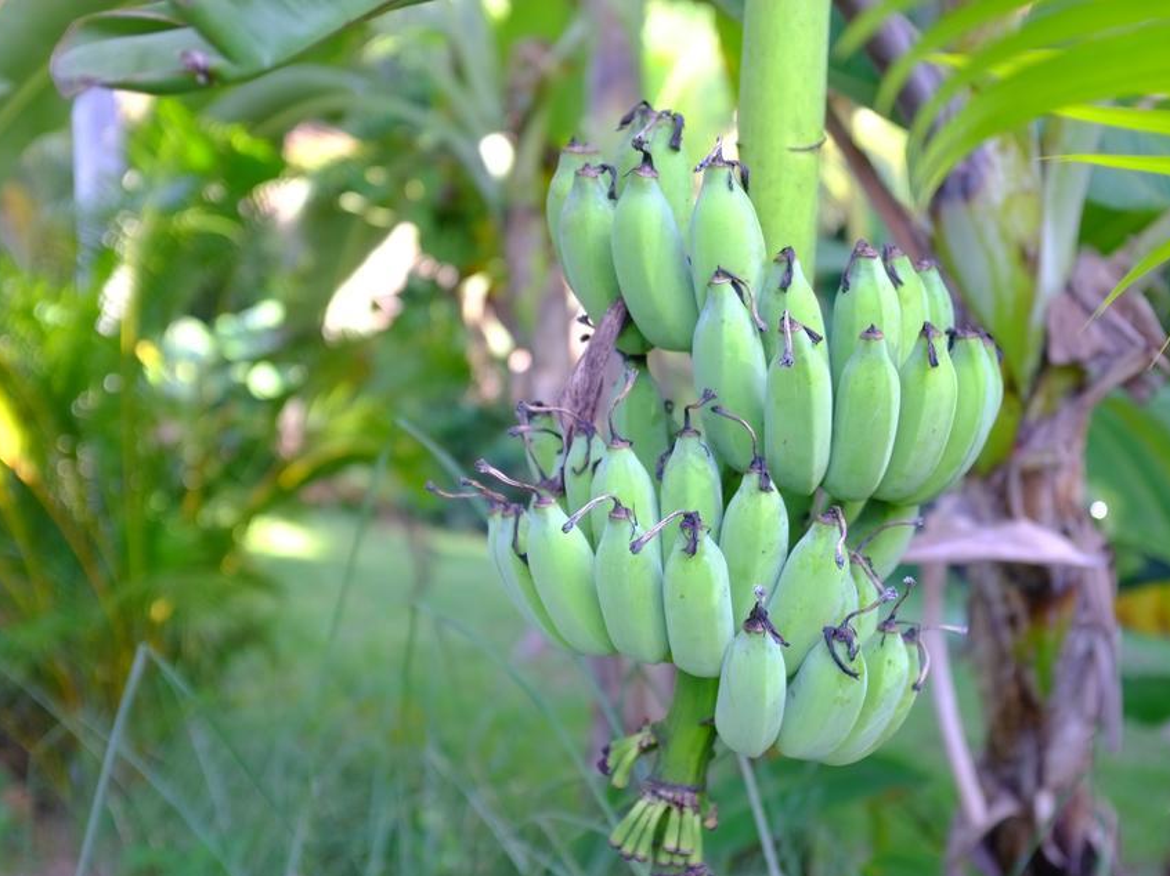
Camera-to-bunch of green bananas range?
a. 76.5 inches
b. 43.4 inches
b
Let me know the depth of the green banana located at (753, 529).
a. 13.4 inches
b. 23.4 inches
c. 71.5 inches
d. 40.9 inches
d
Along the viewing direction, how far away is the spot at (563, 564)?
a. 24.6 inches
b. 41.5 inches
b
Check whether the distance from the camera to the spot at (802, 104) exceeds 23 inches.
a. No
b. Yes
b
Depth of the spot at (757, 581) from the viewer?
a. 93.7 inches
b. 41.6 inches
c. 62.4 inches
b
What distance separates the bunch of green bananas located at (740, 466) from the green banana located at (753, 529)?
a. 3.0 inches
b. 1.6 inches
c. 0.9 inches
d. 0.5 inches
a
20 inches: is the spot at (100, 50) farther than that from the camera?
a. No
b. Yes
b
